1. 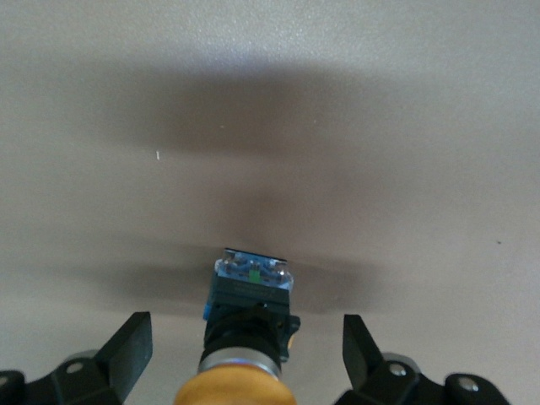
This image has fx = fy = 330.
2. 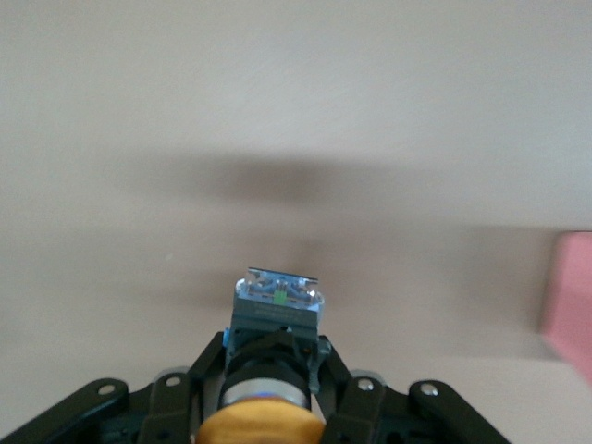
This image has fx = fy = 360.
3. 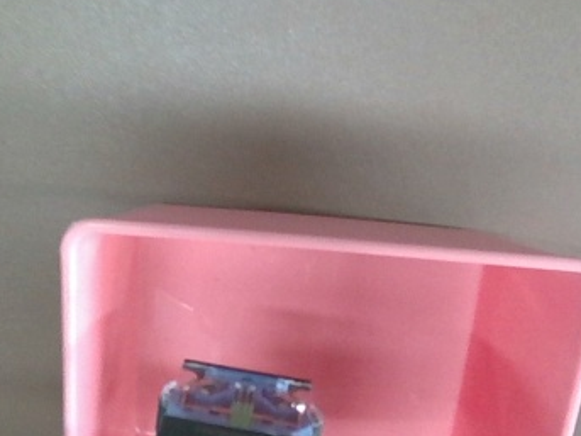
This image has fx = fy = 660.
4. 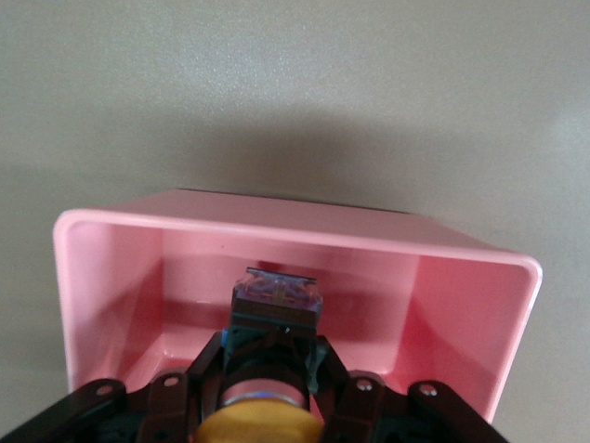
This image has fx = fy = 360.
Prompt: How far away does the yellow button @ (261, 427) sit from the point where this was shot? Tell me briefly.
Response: About 89 millimeters.

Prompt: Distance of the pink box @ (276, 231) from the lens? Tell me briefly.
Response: 106 millimeters from the camera.

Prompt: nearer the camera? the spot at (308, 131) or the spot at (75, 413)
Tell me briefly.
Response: The spot at (75, 413) sits closer.

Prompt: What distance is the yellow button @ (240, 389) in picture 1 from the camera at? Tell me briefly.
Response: 91 millimeters from the camera.

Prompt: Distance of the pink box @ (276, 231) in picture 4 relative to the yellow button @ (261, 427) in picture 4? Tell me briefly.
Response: That's roughly 52 millimeters.

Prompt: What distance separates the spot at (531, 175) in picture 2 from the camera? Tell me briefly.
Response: The camera is 260 millimeters from the spot at (531, 175) in picture 2.

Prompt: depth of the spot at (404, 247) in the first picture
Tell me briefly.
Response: Estimated at 163 millimeters.

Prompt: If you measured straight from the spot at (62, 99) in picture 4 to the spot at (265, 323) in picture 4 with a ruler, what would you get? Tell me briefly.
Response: Looks like 130 millimeters.

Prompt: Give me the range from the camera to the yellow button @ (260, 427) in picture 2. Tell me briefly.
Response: About 90 millimeters.

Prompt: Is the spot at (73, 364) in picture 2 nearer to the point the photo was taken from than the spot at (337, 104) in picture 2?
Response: No

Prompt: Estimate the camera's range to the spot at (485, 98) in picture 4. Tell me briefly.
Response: Approximately 162 millimeters.

